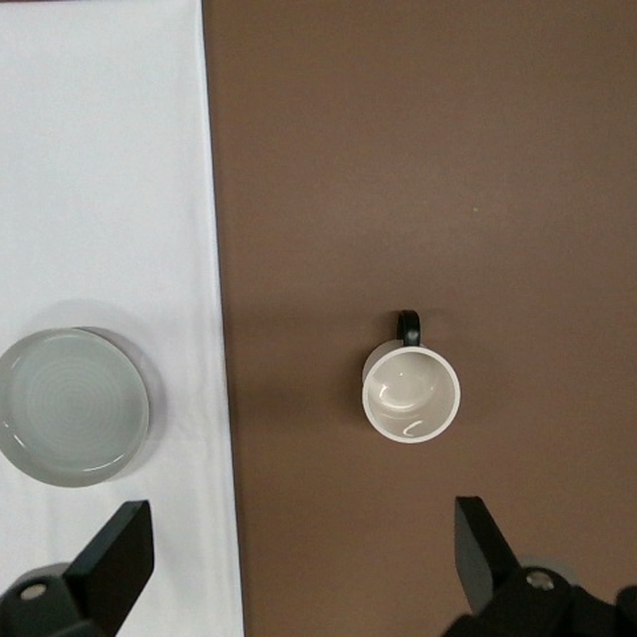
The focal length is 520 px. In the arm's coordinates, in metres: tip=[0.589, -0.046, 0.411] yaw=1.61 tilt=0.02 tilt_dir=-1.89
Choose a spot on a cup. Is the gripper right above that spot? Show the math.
Cup: at (412, 390)
Spot straight below the gripper: (333, 334)
Error right in the image ≈ 0.088 m
Error up in the image ≈ -0.063 m
Image right, in the arm's axes = (cos(yaw), sin(yaw)) = (cos(1.61), sin(1.61)) = (-0.039, 0.999)
Image up, in the arm's axes = (-sin(yaw), cos(yaw)) = (-0.999, -0.039)
Move = error right × image right + error up × image up = 0.088 × (-0.039, 0.999) + (-0.063) × (-0.999, -0.039) = (0.060, 0.090) m
Goal = tip + move = (0.589, -0.046) + (0.060, 0.090) = (0.649, 0.044) m
Length of the move = √(0.060² + 0.090²) = 0.108 m
Lined up (within 0.02 m)? 0.108 ≥ 0.02, so no
